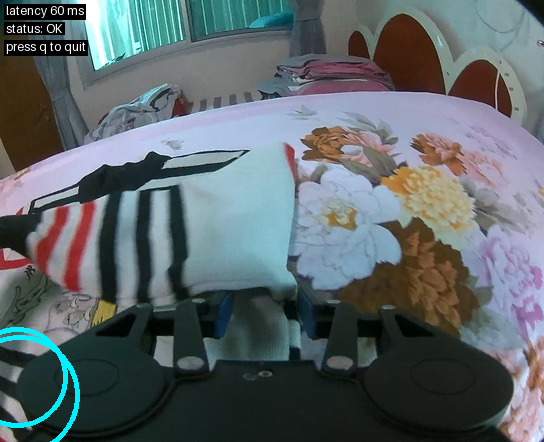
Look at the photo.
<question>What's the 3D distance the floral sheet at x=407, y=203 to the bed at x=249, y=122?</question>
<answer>approx. 29.4 cm</answer>
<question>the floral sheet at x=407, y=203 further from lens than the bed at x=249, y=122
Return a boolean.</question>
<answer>false</answer>
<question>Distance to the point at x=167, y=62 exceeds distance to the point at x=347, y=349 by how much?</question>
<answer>approx. 129.7 cm</answer>
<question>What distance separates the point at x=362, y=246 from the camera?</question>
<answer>approx. 19.6 cm</answer>
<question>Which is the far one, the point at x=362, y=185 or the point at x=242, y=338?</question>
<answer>the point at x=362, y=185</answer>
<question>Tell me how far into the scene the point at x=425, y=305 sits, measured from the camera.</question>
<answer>approx. 15.0 cm</answer>
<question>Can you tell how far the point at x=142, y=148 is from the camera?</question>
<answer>approx. 38.0 cm</answer>
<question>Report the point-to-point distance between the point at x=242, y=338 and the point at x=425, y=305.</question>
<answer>approx. 13.1 cm</answer>
